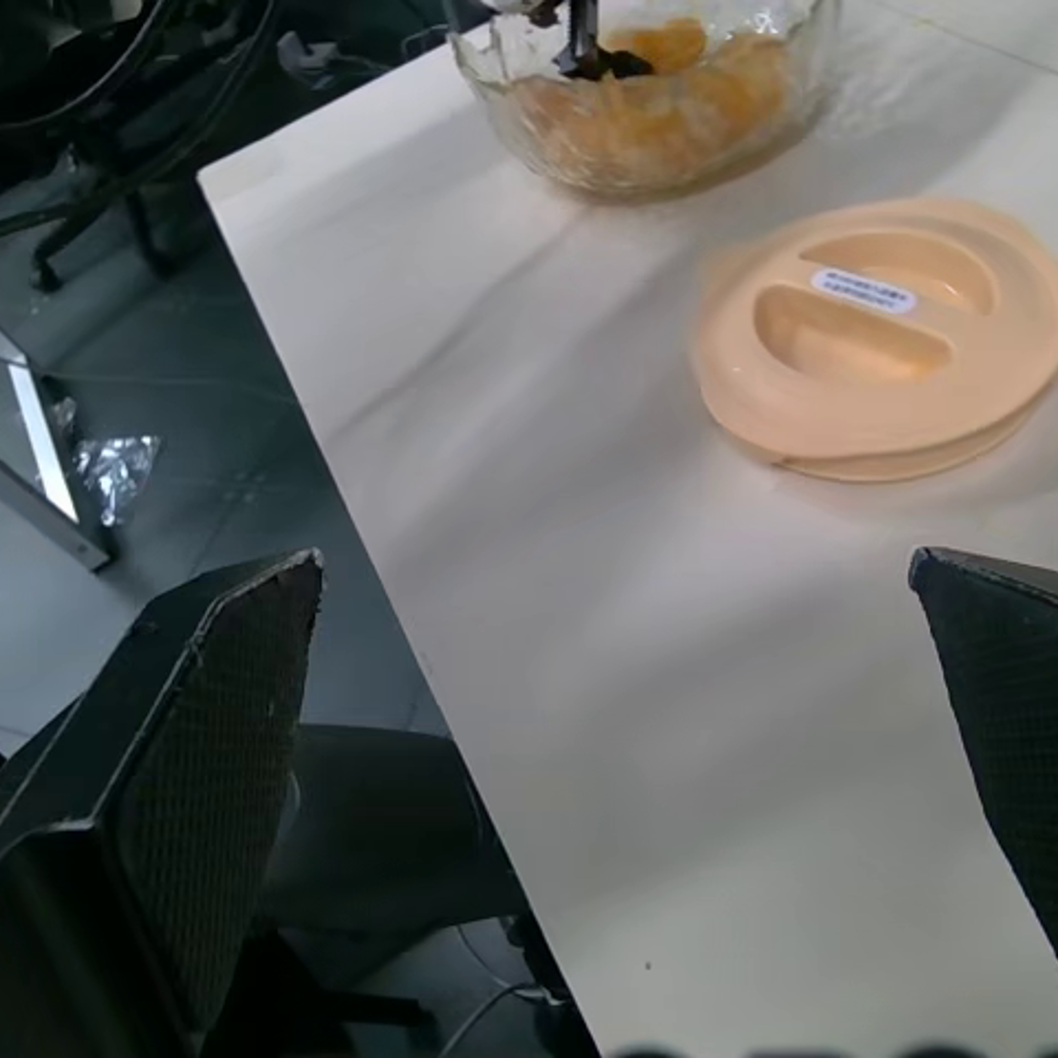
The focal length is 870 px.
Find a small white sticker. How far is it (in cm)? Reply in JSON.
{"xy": [880, 296], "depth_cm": 30.0}
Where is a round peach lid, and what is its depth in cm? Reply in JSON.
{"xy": [880, 340], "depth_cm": 29.9}
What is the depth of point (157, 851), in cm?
6.1
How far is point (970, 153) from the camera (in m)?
0.382
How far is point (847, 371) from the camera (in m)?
0.306
